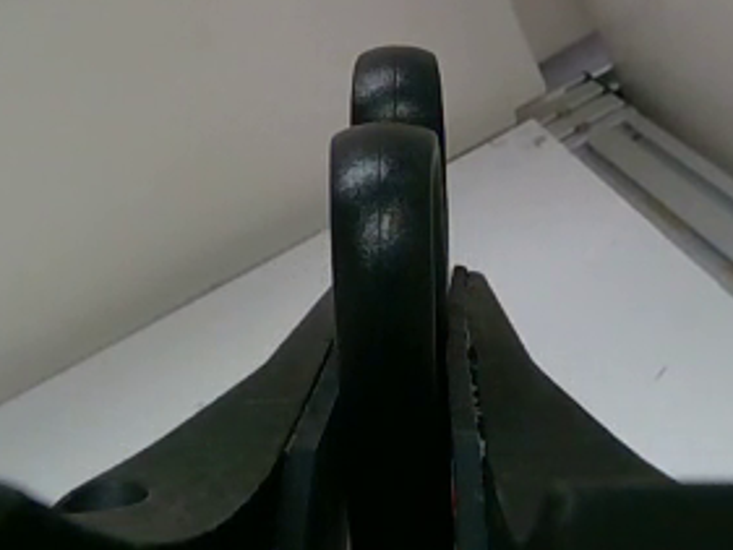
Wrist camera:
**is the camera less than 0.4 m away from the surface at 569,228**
No

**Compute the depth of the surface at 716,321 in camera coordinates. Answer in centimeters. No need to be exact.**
Around 47 cm

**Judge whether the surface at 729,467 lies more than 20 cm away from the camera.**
Yes

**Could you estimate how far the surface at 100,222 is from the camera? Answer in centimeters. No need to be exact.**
Around 67 cm

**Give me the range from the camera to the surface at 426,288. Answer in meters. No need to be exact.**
Around 0.10 m

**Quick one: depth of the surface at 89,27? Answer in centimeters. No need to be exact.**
Around 61 cm

